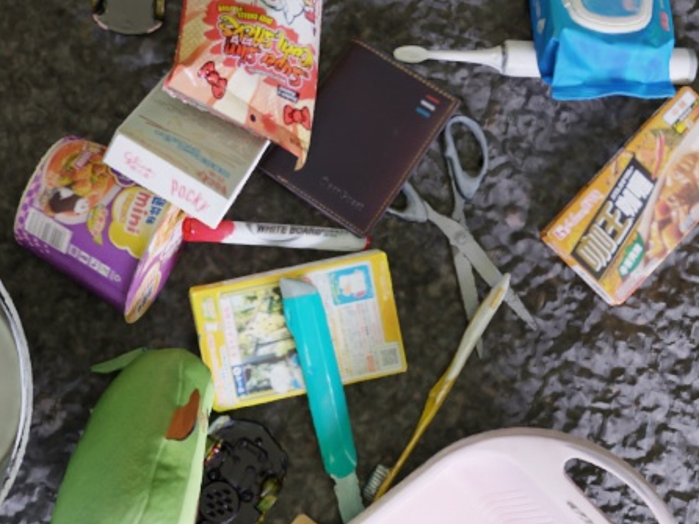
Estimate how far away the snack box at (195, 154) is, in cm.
96.6
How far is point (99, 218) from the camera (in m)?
0.93
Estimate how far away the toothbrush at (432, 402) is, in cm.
102.1
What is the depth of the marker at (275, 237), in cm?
99.4
